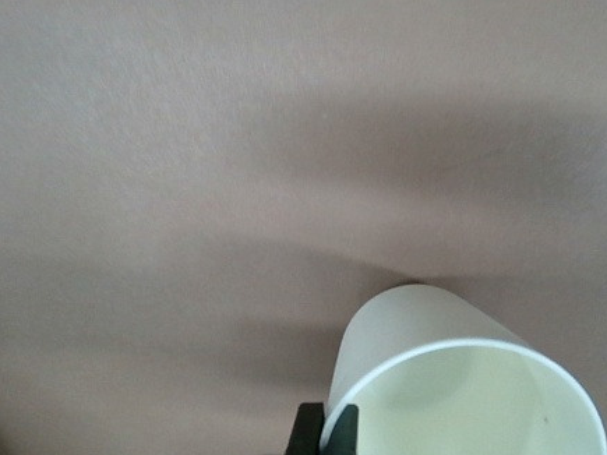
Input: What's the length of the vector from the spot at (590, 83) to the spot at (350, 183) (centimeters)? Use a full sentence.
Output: The direct distance between the spot at (590, 83) and the spot at (350, 183) works out to 9.9 centimeters.
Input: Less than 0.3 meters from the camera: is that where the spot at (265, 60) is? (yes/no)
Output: yes
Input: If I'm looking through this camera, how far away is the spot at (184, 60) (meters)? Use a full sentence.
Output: The distance between the lens and the spot at (184, 60) is 0.210 meters.
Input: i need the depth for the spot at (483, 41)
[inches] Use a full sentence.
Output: Looking through the camera, the spot at (483, 41) is about 7.8 inches away.
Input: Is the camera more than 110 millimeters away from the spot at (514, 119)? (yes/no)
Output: yes
